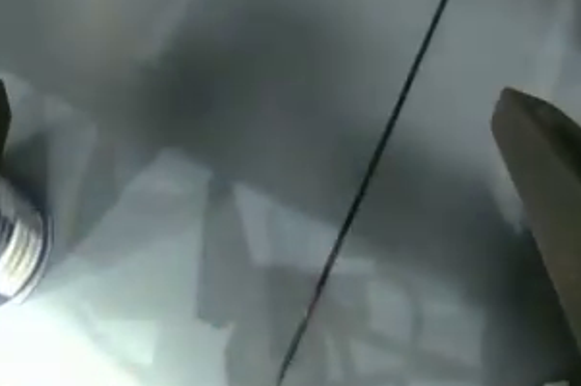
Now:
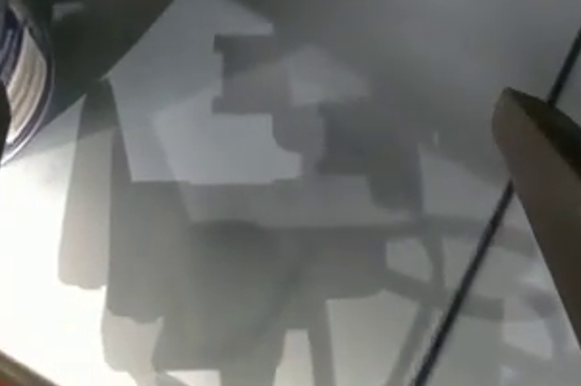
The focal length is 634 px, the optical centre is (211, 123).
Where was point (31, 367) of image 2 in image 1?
out of view
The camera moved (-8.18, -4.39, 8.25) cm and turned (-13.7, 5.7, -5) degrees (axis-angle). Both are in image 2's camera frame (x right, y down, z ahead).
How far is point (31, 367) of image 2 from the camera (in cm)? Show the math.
Same point in image 1: out of view, so can't triangulate
Depth ≈ 18.3 cm
